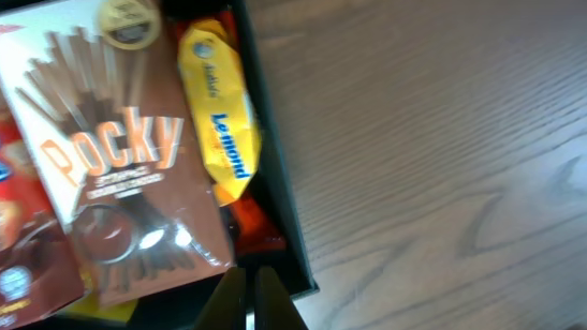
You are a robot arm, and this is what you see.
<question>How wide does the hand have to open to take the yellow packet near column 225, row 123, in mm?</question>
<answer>27 mm</answer>
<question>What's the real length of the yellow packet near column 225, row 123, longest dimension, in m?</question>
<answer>0.080 m</answer>
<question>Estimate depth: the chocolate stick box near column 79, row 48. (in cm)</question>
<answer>14.9 cm</answer>
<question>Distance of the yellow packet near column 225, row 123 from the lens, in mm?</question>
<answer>159 mm</answer>
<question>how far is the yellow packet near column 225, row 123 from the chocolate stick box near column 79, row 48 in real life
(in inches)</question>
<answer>2.8 in</answer>
